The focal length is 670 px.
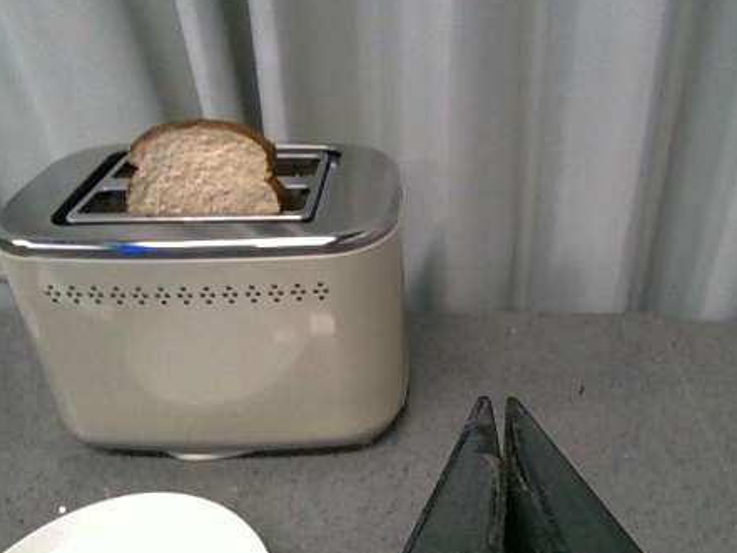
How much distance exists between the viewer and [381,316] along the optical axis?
0.429 m

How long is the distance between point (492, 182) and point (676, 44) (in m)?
0.186

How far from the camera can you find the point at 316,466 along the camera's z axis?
1.552 ft

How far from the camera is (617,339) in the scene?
57.5cm

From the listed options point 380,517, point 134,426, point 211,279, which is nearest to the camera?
point 211,279

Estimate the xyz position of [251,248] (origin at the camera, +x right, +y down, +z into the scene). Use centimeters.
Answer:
(-6.6, -1.6, 38.4)

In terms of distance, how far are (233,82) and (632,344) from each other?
405mm

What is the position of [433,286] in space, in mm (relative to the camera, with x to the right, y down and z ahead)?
(63, 9, 632)

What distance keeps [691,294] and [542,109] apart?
233mm

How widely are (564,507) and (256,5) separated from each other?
0.507m

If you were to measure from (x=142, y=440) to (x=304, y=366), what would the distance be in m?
0.135

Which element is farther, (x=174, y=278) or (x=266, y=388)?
(x=266, y=388)

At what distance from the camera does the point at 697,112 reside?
1.773ft

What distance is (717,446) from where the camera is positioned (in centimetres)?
46.1

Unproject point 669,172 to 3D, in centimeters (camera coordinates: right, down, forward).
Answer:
(26.9, -9.3, 57.2)

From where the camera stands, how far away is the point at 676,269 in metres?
0.615

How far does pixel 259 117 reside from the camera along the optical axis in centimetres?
58.2

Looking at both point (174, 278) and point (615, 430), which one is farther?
point (615, 430)

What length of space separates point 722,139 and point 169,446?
0.499m

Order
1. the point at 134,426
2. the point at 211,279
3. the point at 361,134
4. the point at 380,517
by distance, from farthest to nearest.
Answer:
the point at 361,134
the point at 134,426
the point at 380,517
the point at 211,279

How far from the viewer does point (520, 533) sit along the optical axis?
79mm

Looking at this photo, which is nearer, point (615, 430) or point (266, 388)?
point (266, 388)

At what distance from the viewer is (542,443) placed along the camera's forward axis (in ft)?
0.281
